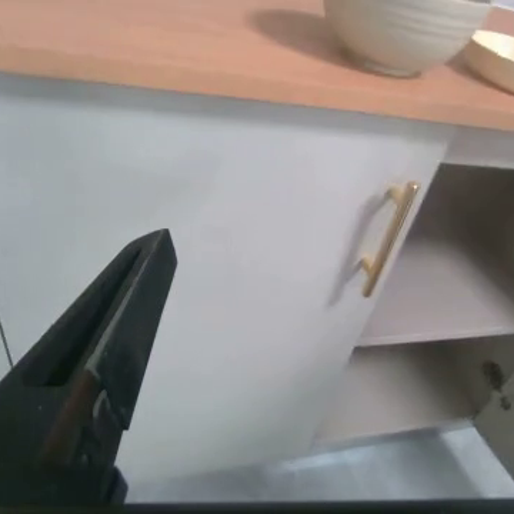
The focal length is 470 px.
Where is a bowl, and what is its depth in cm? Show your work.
Location: (403, 36)
Opposite edges: (339, 38), (470, 38)
Span in pixels = 470 − 339 = 131 px
Real span ≈ 9.6 cm
Distance from the camera = focal length × real span ÷ span in pixels = 470 × 9.6 ÷ 131 = 34.4 cm
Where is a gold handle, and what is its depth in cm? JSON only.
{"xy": [403, 194], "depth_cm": 39.2}
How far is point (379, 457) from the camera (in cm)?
97.7
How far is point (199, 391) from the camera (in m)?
0.560
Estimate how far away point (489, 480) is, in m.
1.002
